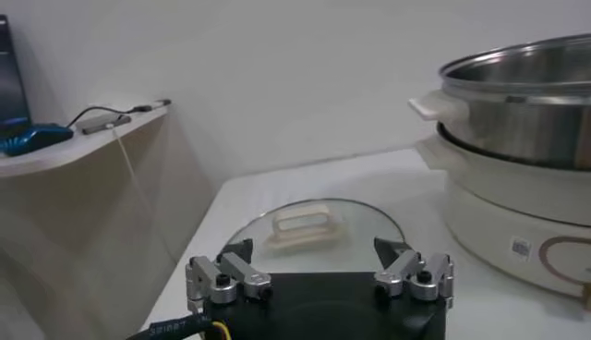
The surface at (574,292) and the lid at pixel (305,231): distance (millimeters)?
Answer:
297 millimeters.
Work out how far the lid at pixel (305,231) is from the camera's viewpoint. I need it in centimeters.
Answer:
43.7 centimeters.
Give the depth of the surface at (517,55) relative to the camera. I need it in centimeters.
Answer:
43.2 centimeters.
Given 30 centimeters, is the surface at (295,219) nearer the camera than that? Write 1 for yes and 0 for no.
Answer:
0
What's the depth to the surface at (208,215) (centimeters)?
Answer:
62.1 centimeters.
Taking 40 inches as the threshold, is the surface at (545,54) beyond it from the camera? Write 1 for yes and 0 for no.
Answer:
0
